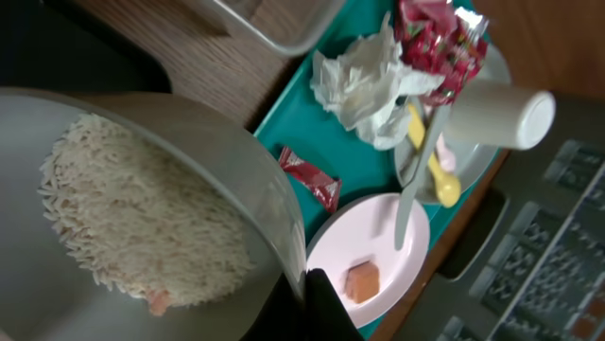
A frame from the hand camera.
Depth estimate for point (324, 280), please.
8.2 cm
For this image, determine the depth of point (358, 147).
31.9 cm
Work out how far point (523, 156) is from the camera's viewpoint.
43.9 cm
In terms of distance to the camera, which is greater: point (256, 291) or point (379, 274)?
point (379, 274)
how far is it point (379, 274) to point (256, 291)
28.3 cm
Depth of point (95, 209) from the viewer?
11.5 cm
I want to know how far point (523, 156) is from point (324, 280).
47.7 cm
